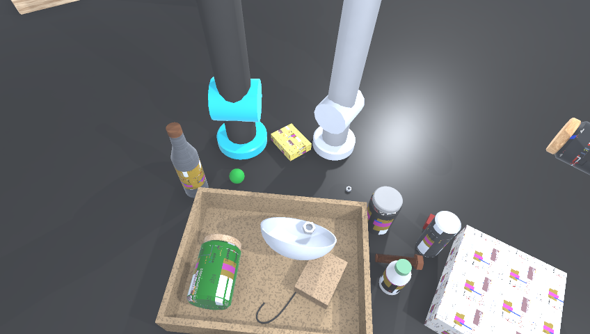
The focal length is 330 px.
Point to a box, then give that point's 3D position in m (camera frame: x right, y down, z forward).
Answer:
(495, 290), at (0.403, 0.248, 0.666)

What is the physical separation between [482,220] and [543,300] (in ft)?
0.735

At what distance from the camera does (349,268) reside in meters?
0.754

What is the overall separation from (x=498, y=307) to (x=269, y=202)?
0.516m

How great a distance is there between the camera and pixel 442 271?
0.757 m

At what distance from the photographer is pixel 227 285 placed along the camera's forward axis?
654 millimetres

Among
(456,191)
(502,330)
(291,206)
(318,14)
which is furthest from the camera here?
(318,14)

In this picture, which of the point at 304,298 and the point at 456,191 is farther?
the point at 456,191

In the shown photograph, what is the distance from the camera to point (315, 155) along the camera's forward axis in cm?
95.3

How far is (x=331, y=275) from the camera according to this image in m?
0.707

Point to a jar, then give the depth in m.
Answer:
(383, 209), 0.718 m

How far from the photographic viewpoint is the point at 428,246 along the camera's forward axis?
2.423 ft

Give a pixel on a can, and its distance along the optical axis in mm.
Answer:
[438, 234], 689 mm

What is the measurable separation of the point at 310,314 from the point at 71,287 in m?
0.519

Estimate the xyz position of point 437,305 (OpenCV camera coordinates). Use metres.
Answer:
(0.285, 0.276, 0.664)

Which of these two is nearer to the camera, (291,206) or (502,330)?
(502,330)

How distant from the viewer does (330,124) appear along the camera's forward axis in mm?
847

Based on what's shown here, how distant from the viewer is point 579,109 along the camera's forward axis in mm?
1096

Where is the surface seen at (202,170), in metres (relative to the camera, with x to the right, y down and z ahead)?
(-0.228, 0.009, 0.813)
